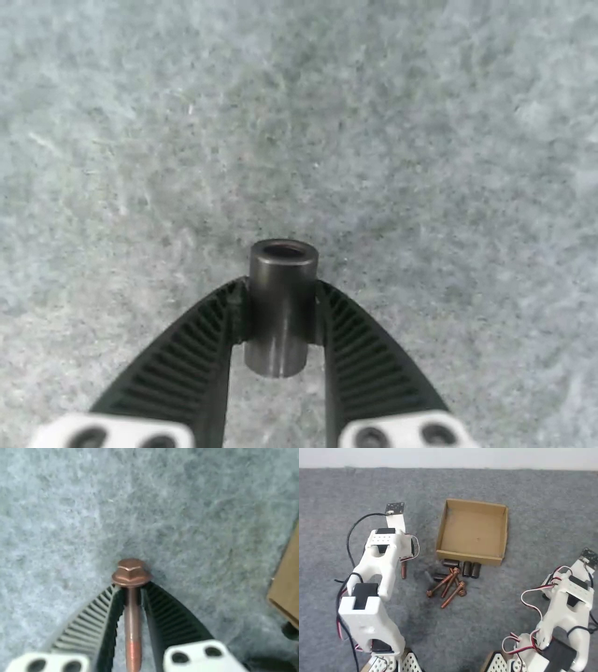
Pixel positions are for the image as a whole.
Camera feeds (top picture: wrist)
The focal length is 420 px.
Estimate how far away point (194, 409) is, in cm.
8.1
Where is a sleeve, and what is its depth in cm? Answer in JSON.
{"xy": [280, 303], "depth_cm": 11.1}
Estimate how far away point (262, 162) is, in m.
0.126
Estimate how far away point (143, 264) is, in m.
0.135
